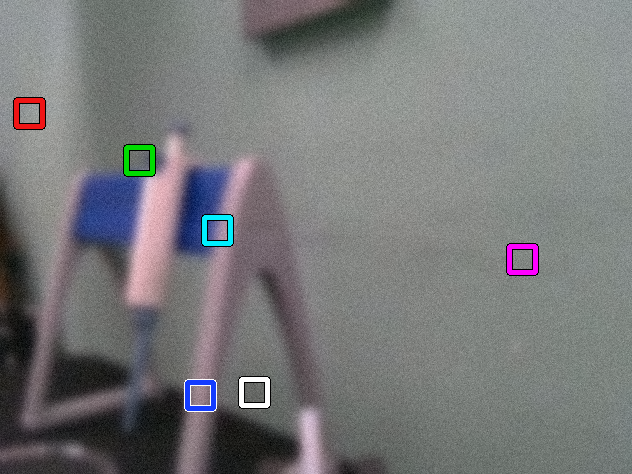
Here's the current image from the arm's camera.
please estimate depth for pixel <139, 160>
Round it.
121cm
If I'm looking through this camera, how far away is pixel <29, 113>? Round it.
161cm
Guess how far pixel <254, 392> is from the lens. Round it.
100cm
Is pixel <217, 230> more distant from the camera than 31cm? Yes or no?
Yes
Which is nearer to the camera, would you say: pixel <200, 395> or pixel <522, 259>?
Pixel <200, 395>
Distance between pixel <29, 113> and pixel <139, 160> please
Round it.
64cm
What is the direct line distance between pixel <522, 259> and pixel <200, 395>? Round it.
43cm
